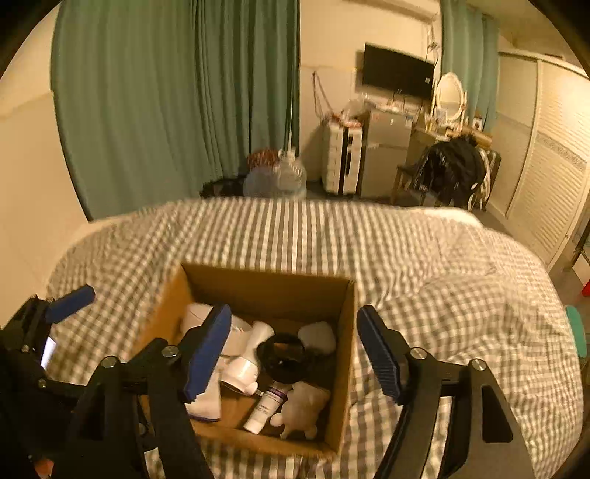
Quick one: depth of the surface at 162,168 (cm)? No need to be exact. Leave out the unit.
125

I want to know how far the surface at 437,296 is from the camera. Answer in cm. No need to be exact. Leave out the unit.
30

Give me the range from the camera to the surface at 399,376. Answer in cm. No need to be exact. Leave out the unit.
7

